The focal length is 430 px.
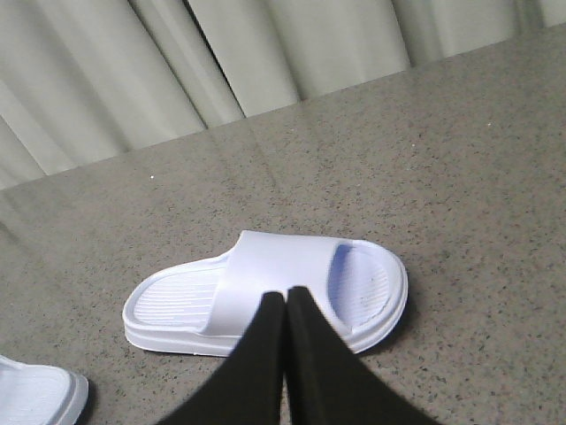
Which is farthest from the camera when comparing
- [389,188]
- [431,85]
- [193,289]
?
[431,85]

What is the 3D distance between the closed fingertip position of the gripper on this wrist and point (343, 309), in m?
0.18

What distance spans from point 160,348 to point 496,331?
0.24 m

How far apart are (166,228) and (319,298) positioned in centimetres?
28.6

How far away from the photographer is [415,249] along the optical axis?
1.113 feet

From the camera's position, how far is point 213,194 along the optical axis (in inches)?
21.21

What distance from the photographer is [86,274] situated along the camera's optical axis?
19.73 inches

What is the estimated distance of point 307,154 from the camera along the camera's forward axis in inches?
20.85

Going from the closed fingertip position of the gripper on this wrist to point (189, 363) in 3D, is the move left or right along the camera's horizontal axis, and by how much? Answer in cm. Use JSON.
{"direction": "left", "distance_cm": 7.5}

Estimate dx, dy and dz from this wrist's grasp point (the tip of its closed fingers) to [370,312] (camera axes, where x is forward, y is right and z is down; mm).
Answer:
(164, 54, 39)

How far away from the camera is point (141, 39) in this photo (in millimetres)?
660

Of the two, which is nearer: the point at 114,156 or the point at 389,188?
the point at 389,188

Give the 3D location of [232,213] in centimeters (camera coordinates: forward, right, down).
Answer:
(48.5, -6.1, 1.2)

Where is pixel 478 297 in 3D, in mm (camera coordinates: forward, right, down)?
(285, 126, 61)

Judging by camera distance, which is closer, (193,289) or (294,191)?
(193,289)

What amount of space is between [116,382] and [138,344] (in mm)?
32

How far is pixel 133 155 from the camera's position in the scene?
0.77 m

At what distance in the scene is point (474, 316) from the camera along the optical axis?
0.903 ft

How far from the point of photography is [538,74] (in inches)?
18.63

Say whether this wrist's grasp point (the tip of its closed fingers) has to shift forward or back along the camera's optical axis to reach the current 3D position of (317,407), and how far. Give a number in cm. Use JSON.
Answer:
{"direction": "back", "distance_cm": 5.3}

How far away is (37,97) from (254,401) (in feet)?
2.70

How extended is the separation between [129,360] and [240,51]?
0.46 m

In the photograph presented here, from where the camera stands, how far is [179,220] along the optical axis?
0.52 metres

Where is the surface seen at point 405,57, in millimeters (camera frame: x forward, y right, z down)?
(615, 168, -205)

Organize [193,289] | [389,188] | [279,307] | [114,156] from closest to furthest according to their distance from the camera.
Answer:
[279,307] → [193,289] → [389,188] → [114,156]

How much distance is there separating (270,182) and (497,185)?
0.801 ft
